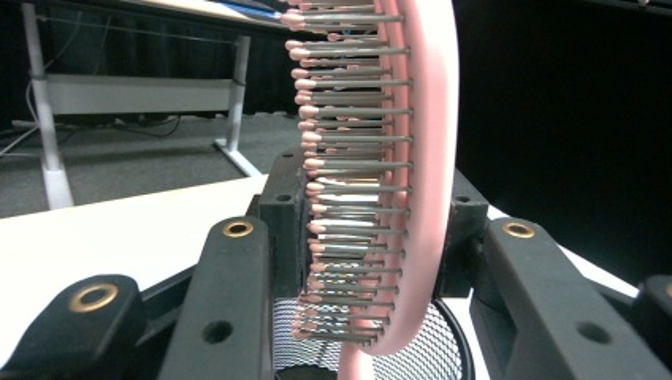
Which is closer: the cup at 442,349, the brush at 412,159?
the brush
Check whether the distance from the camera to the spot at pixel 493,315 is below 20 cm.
yes
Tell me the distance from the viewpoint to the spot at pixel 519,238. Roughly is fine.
about 7 cm
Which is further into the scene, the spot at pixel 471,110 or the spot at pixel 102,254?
the spot at pixel 471,110
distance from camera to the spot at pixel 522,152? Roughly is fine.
about 105 cm
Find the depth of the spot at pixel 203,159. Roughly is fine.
about 175 cm
